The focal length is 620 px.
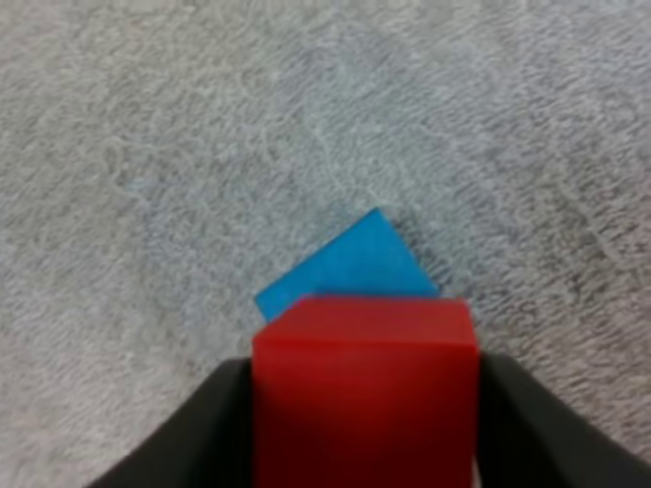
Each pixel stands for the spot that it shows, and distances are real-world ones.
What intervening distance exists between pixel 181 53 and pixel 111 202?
55 mm

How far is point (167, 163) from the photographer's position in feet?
0.673

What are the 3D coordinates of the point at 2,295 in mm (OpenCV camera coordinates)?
(-109, 14, 206)

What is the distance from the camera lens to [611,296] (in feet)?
0.615

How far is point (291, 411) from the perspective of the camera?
0.352 feet

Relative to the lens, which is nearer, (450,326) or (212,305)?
(450,326)

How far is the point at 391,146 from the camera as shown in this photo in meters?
0.199

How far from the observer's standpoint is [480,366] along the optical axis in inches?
4.29

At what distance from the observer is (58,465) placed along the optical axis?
197mm

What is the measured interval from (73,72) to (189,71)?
40 mm

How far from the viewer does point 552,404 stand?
0.092 m

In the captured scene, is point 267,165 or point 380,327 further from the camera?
point 267,165

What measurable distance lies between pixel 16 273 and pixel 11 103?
5.8 centimetres

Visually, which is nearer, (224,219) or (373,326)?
(373,326)

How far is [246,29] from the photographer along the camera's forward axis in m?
0.205

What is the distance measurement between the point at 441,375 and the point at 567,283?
100 millimetres

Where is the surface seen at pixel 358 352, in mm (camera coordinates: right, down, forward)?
(4, 17, 106)
